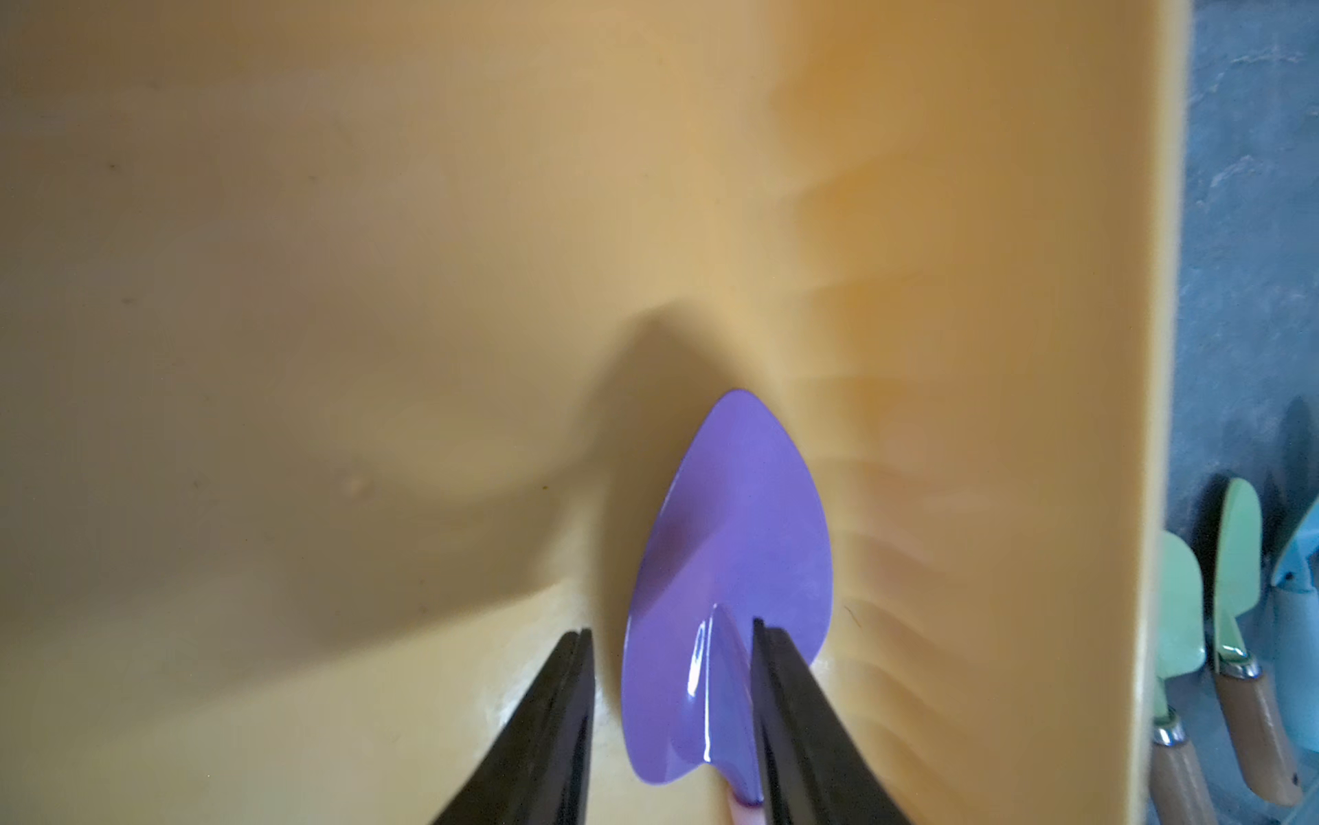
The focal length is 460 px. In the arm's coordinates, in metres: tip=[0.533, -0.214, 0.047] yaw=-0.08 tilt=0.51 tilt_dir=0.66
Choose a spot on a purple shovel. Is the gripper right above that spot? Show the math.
Purple shovel: at (735, 562)
Where the gripper would land: (638, 614)
Gap right in the picture ≈ 0.026 m
Gap up in the picture ≈ 0.008 m
Picture right, in the arm's axes = (cos(yaw), sin(yaw)) = (cos(-0.08), sin(-0.08)) = (0.997, -0.080)
Picture up, in the arm's axes = (-sin(yaw), cos(yaw)) = (0.080, 0.997)
Move = gap right × picture right + gap up × picture up = 0.026 × (0.997, -0.080) + 0.008 × (0.080, 0.997) = (0.027, 0.006) m
Target = tip + move = (0.533, -0.214) + (0.027, 0.006) = (0.560, -0.208) m
Distance to move = √(0.027² + 0.006²) = 0.028 m
Lined up (within 0.02 m)? 0.028 ≥ 0.02, so no
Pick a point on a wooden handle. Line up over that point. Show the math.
Wooden handle: at (1179, 792)
Where the gripper would land: (638, 614)
Gap right in the picture ≈ 0.290 m
Gap up in the picture ≈ -0.155 m
Picture right, in the arm's axes = (cos(yaw), sin(yaw)) = (cos(-0.08), sin(-0.08)) = (0.997, -0.080)
Picture up, in the arm's axes = (-sin(yaw), cos(yaw)) = (0.080, 0.997)
Move = gap right × picture right + gap up × picture up = 0.290 × (0.997, -0.080) + (-0.155) × (0.080, 0.997) = (0.277, -0.178) m
Target = tip + move = (0.533, -0.214) + (0.277, -0.178) = (0.810, -0.392) m
Distance to move = √(0.277² + (-0.178)²) = 0.329 m
Lined up before moving (within 0.02 m)? 0.329 ≥ 0.02, so no
